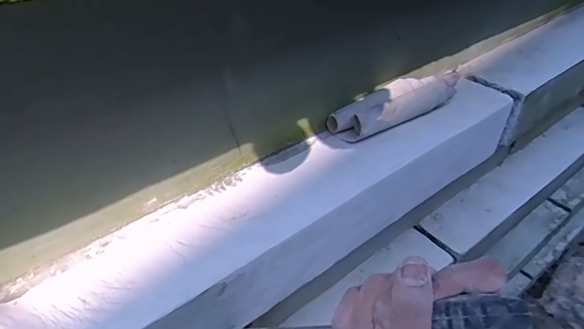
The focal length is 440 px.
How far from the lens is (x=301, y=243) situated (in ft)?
1.147

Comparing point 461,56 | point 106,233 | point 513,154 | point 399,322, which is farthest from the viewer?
point 513,154

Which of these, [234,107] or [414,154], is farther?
[414,154]

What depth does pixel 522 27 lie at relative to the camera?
1.928 ft

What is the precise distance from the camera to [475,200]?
30.31 inches

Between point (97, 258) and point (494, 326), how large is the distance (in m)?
0.259

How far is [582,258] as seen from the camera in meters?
1.892

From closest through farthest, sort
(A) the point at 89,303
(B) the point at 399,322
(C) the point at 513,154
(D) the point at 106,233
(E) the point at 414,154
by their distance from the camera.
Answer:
(B) the point at 399,322 → (A) the point at 89,303 → (D) the point at 106,233 → (E) the point at 414,154 → (C) the point at 513,154

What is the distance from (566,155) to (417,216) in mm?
366

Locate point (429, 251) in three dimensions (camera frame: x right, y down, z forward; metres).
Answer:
(0.217, 0.137, 0.694)

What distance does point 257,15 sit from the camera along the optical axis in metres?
0.319

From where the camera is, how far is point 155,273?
30.6cm

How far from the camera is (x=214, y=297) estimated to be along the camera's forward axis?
31.1 centimetres

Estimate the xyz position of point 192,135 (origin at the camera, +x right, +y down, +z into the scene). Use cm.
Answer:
(-7.6, -2.2, 33.8)

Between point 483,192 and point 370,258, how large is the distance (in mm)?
267

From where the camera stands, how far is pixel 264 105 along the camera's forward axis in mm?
369

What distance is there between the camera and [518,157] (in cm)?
84.8

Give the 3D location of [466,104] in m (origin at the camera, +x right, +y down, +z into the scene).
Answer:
(0.192, -0.065, 0.484)

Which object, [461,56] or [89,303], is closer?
[89,303]

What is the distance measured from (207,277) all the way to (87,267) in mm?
85

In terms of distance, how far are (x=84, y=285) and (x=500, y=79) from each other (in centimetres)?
52.2

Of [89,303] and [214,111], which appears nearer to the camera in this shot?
[89,303]

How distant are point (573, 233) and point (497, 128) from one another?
3.862 feet
